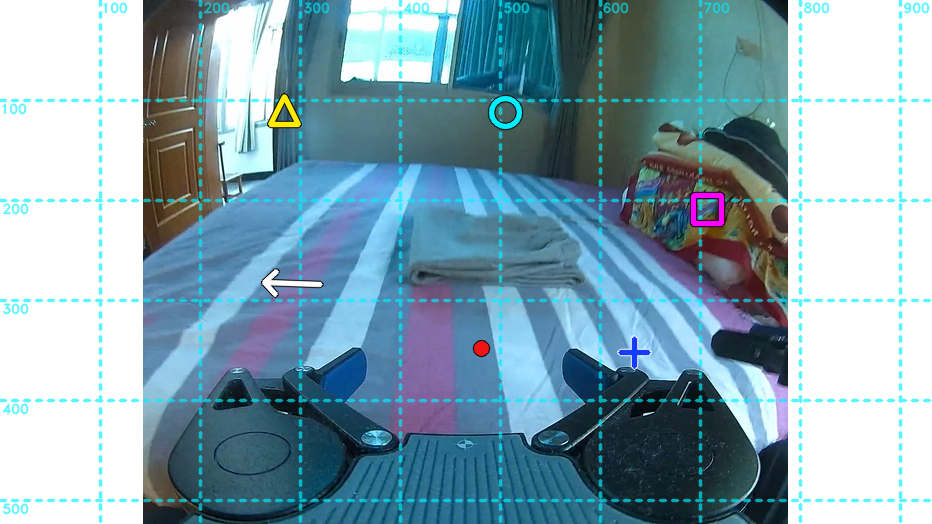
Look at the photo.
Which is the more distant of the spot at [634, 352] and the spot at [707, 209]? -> The spot at [707, 209] lies farther out.
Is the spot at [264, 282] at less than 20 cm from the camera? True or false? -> false
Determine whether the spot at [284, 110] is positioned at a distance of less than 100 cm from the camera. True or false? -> false
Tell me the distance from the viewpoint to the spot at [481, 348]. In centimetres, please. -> Roughly 32.4 cm from the viewpoint.
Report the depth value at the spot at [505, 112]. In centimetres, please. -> 181.4 cm, roughly.
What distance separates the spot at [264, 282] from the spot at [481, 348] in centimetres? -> Close to 32.4 cm.
